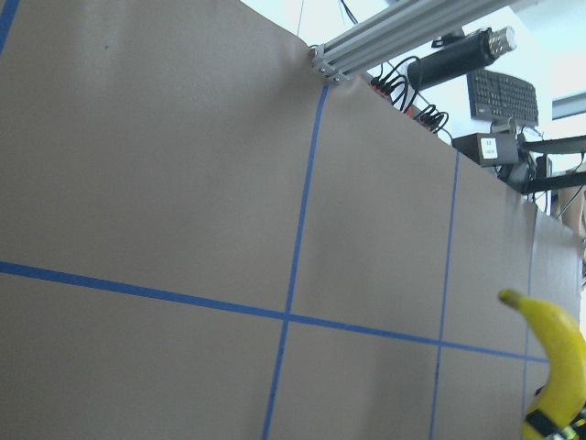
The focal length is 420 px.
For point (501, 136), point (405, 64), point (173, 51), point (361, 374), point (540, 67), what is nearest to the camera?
point (173, 51)

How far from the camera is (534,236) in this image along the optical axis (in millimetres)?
1145

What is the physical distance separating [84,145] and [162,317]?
7.93 inches

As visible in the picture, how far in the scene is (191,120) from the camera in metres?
0.52

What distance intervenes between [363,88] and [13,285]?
1.907 feet

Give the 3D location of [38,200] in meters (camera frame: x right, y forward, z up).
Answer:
(-0.243, 0.406, 0.021)

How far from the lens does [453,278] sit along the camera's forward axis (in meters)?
0.87

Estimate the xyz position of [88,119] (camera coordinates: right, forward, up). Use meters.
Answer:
(-0.212, 0.439, 0.106)

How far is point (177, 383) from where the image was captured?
1.577ft

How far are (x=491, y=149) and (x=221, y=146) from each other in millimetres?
822

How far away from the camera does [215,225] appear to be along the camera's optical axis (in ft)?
1.73

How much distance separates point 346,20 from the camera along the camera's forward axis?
2.867 feet

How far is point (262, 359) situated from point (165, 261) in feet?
0.61

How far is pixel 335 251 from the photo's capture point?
0.66 meters

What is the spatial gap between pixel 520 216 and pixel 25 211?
1.09 meters

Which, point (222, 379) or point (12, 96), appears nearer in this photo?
point (12, 96)

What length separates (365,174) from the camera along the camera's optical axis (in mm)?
715

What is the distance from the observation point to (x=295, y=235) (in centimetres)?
60.8

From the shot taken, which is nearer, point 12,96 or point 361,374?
point 12,96

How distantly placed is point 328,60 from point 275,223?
0.836 feet

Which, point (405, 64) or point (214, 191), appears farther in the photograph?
point (405, 64)

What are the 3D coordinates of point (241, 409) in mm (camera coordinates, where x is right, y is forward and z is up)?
(-65, 532, -234)

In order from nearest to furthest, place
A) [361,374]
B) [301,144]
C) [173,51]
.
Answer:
[173,51] → [301,144] → [361,374]
